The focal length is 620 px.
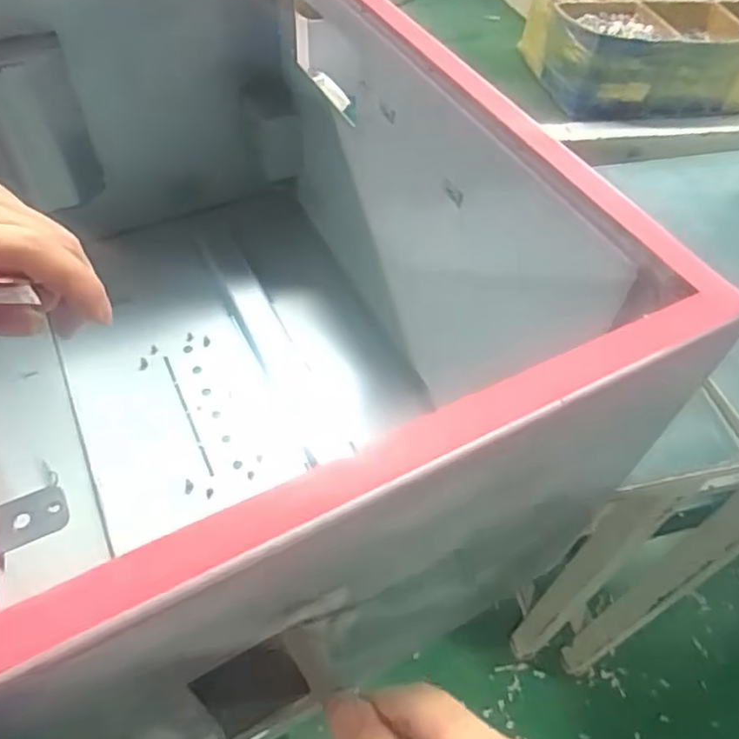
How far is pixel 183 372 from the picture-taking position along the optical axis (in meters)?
0.593

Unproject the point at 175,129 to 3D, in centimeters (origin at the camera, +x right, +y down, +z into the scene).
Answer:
(-23.4, -28.9, 72.2)

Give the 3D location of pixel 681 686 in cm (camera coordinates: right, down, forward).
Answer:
(54.6, 55.0, 112.8)

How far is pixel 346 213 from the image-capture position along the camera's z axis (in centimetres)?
67.0

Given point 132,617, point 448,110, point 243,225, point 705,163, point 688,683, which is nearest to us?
point 132,617

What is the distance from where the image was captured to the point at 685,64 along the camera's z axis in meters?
0.839

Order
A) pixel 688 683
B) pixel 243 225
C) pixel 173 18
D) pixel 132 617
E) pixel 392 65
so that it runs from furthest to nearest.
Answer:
1. pixel 688 683
2. pixel 243 225
3. pixel 173 18
4. pixel 392 65
5. pixel 132 617

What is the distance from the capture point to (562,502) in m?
0.327

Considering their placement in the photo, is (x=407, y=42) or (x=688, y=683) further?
(x=688, y=683)

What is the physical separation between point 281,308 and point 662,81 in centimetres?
66.5

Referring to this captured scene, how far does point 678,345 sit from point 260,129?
1.689 ft

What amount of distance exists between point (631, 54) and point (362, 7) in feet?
1.860

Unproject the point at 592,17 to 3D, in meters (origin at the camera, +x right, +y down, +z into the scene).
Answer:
(0.332, -0.524, 0.872)

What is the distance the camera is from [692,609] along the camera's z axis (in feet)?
4.051

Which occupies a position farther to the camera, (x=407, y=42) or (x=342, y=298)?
(x=342, y=298)

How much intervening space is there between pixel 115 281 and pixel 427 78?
0.415m

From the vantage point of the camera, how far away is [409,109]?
427 mm

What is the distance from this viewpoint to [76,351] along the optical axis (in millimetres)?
584

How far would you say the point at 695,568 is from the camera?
0.722 meters

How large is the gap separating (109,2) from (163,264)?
10.03 inches

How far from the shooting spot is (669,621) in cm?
122.8

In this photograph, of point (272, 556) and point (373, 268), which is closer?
point (272, 556)

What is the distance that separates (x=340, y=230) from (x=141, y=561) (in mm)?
547
